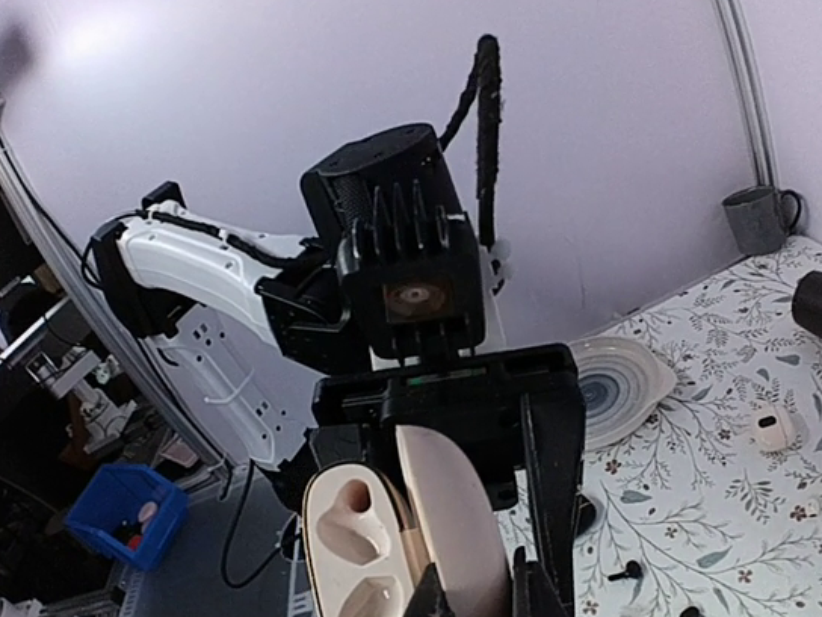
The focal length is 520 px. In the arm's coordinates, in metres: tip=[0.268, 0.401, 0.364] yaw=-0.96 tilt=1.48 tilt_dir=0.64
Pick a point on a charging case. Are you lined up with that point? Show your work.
Charging case: at (373, 540)
Going straight down, the gripper lands at: (484, 583)
Error right in the image ≈ -0.024 m
Error up in the image ≈ 0.012 m
Image right, in the arm's axes = (cos(yaw), sin(yaw)) = (cos(-0.96), sin(-0.96)) = (0.574, -0.819)
Image up, in the arm's axes = (-sin(yaw), cos(yaw)) = (0.819, 0.574)
Move = error right · image right + error up · image up = -0.024 · (0.574, -0.819) + 0.012 · (0.819, 0.574) = (-0.004, 0.027) m
Target = tip + move = (0.268, 0.401) + (-0.004, 0.027) = (0.264, 0.428) m
Length of the move = √((-0.004)² + 0.027²) = 0.027 m
Lined up (within 0.02 m)? 0.027 ≥ 0.02, so no
